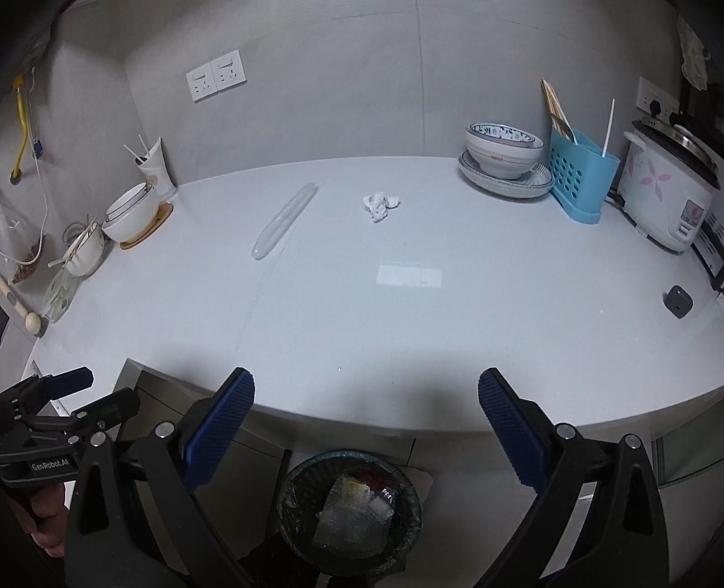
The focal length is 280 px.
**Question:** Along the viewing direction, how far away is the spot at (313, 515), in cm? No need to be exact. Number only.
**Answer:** 50

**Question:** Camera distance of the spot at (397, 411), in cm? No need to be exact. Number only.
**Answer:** 23

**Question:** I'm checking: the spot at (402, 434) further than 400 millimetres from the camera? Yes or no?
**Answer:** no

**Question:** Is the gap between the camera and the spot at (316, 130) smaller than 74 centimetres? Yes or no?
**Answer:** yes

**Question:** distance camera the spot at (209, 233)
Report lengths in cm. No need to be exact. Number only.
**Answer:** 45

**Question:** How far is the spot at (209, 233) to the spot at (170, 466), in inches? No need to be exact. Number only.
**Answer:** 19

